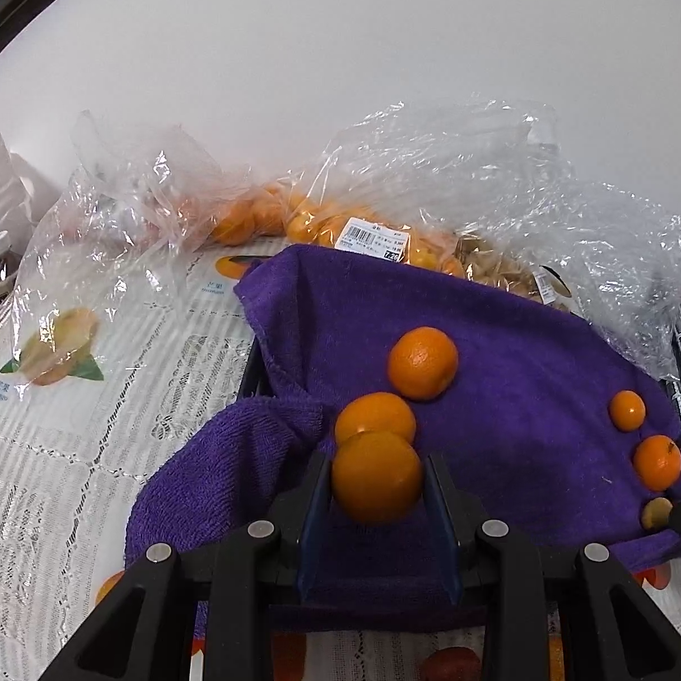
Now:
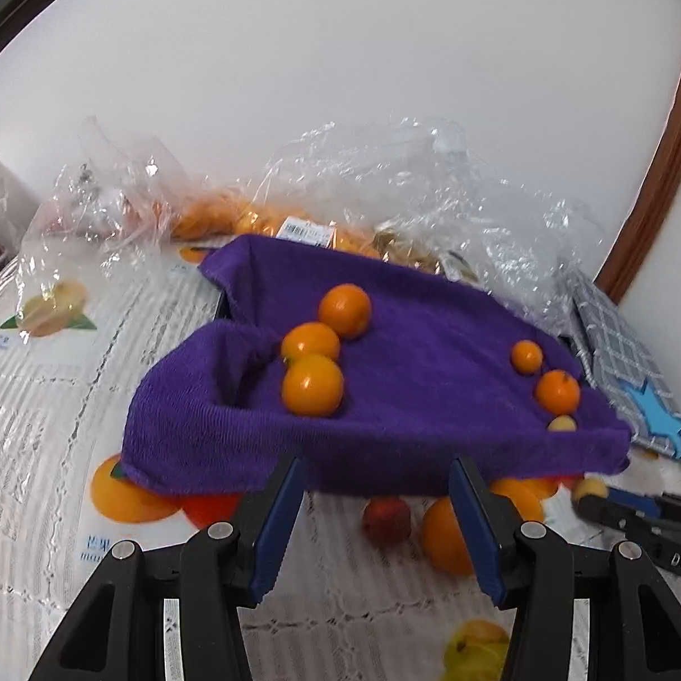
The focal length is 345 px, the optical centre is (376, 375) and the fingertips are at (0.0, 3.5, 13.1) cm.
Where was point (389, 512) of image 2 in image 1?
[455, 674]
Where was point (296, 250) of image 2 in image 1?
[360, 266]
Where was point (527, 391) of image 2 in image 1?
[626, 455]
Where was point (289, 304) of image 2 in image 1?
[350, 341]
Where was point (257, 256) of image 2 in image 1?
[309, 276]
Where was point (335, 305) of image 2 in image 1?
[410, 359]
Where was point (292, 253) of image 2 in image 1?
[354, 272]
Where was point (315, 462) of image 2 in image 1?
[369, 616]
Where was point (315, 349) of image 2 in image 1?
[381, 426]
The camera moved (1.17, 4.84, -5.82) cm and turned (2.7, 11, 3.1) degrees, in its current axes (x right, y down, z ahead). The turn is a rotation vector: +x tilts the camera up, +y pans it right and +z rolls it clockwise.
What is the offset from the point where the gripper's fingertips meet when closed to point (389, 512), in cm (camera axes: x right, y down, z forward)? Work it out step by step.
Same point in image 1: (455, 674)
Lens distortion: too large to triangulate
Depth: about 14.4 cm
Right of the camera: about 0.6 cm
Down from the camera: about 6.1 cm
Offset = (right, down, depth) - fingertips = (0.6, 6.1, 14.4) - (0.0, 3.5, 13.1) = (0.6, 2.6, 1.3) cm
Between the fingers? no
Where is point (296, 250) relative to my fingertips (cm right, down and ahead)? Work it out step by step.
Same point in image 1: (360, 266)
Lens distortion: too large to triangulate
Depth: about 28.5 cm
Right of the camera: about -7.1 cm
Down from the camera: about -11.1 cm
Offset = (right, down, depth) - fingertips = (-7.1, -11.1, 28.5) - (0.0, 3.5, 13.1) = (-7.1, -14.6, 15.4) cm
Between the fingers? no
